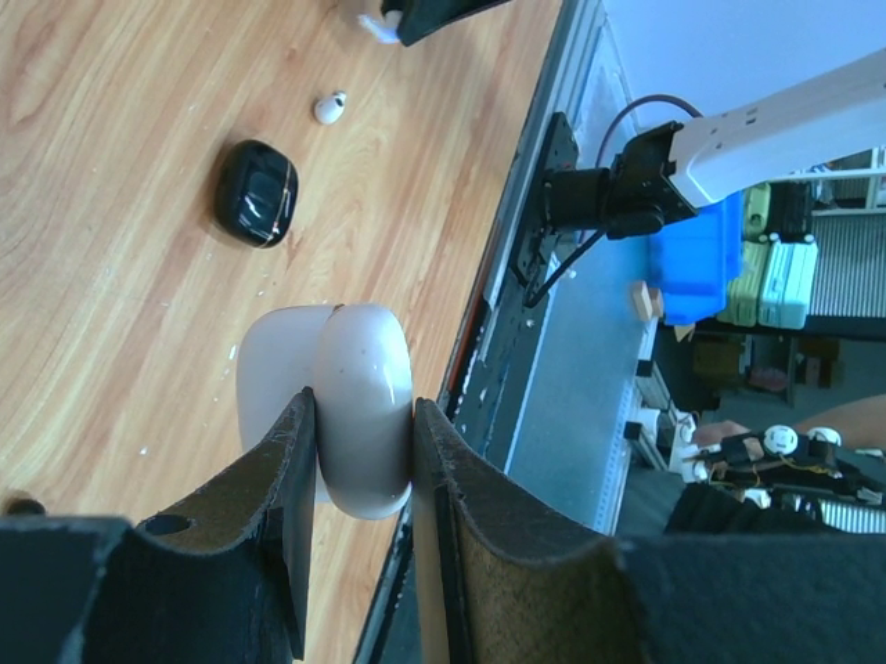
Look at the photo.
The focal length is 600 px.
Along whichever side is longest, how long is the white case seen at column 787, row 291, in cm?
Roughly 53 cm
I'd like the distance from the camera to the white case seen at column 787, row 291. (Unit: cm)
Roughly 359 cm
